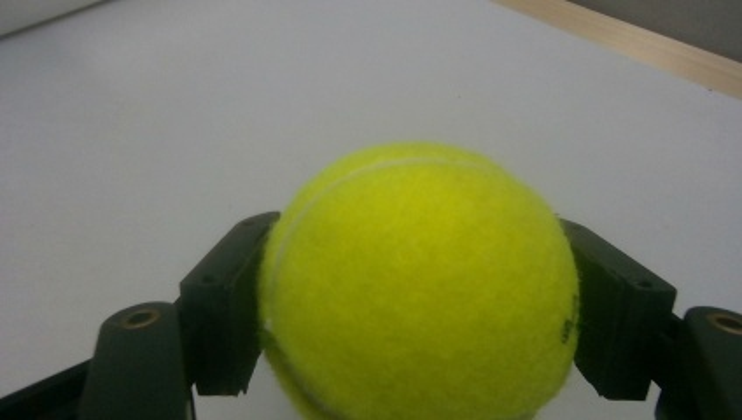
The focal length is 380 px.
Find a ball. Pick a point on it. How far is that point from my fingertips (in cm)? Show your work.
Where the fingertips would meet: at (400, 232), depth ≈ 11.2 cm
Ball: at (419, 298), depth ≈ 6.6 cm
Ahead = object depth - fingertip depth = 6.6 - 11.2 = -4.6 cm
Right of the fingertips ≈ 0.0 cm
Down from the fingertips ≈ 0.9 cm
Distance = √(ahead² + right² + down²) = √((-4.6)² + 0.0² + 0.9²) = 4.7 cm
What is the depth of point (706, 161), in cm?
21.7
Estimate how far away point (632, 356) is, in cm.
6.9
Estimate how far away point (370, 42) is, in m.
0.282
